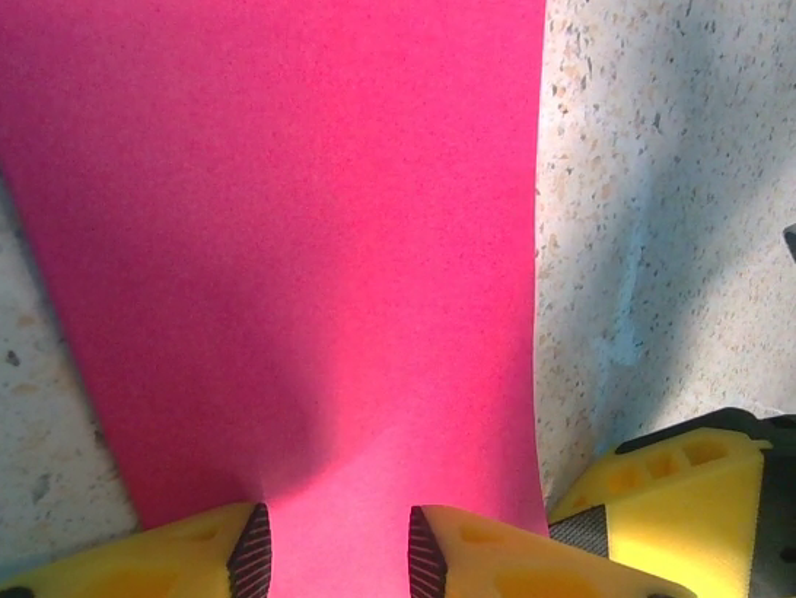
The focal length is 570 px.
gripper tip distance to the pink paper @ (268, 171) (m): 0.058
